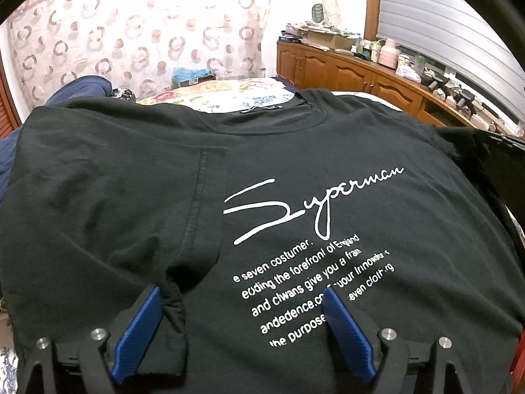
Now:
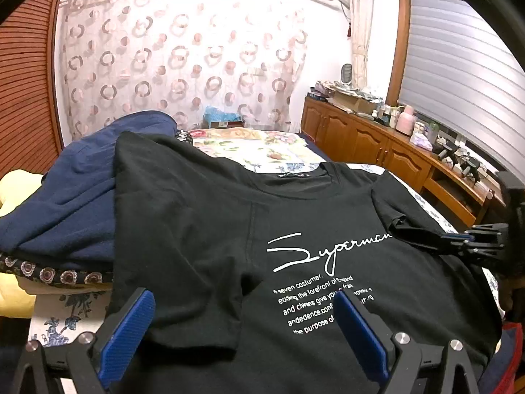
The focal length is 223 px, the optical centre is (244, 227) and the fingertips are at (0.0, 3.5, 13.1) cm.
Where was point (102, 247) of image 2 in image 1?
out of view
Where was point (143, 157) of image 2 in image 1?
[47, 131]
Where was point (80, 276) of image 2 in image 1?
out of view
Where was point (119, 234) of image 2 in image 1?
[0, 244]
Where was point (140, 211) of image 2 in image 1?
[23, 204]
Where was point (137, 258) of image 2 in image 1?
[21, 272]
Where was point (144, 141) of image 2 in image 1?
[54, 111]
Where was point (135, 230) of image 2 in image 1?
[15, 233]
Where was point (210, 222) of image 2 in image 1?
[137, 189]
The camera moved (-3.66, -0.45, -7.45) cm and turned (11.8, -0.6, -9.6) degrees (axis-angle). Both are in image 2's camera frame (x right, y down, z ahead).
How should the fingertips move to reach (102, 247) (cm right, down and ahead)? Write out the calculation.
In image 1: out of view, so can't triangulate
Depth by eye ~ 13.1 cm
Right of the camera ~ -9.7 cm
Down from the camera ~ 1.4 cm
From the fingertips = (right, down, depth) - fingertips = (-9.7, 1.4, 13.1) - (0.0, 3.5, 13.1) = (-9.7, -2.1, 0.0) cm
Would closing now pinch that exact spot? no
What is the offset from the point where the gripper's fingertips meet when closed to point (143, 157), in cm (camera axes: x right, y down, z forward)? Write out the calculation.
In image 1: (47, 131)
Lens distortion: too large to triangulate
Depth by eye ~ 20.4 cm
Right of the camera ~ -10.3 cm
Down from the camera ~ -7.1 cm
From the fingertips = (right, down, depth) - fingertips = (-10.3, -7.1, 20.4) - (0.0, 3.5, 13.1) = (-10.3, -10.6, 7.3) cm
Would closing now pinch that exact spot? no
